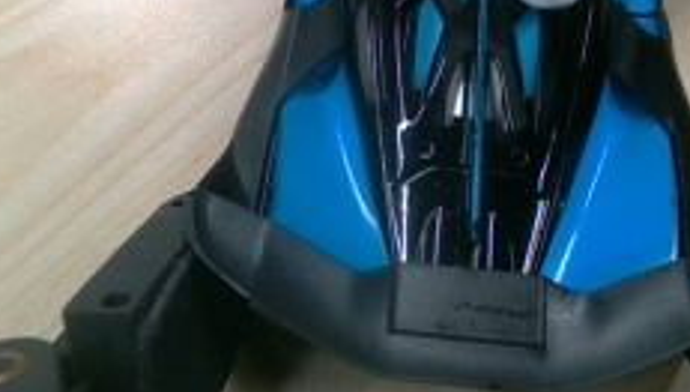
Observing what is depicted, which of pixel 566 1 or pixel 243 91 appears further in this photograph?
pixel 243 91

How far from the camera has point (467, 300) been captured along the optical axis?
6.6cm

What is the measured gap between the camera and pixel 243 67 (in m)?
0.13

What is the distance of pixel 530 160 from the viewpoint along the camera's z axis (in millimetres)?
76

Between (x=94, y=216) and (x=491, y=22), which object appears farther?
(x=94, y=216)

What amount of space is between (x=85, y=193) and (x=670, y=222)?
97 mm

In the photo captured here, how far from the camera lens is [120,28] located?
138mm

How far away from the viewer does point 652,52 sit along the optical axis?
0.08 m

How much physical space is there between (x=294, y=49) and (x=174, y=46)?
57 mm

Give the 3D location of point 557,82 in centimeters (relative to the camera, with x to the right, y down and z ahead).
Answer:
(2.7, -1.4, 8.1)

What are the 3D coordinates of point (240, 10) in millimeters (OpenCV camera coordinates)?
(-22, -39, 138)

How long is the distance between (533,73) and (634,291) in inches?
1.19

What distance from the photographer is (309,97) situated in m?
0.08

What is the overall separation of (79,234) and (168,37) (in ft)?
0.15

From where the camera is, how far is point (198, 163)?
0.399 ft

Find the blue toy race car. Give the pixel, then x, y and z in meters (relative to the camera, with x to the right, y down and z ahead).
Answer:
(464, 124), at (0.015, -0.009, 0.078)

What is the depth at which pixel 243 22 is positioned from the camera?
13.7 cm

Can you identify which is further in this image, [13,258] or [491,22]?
[13,258]
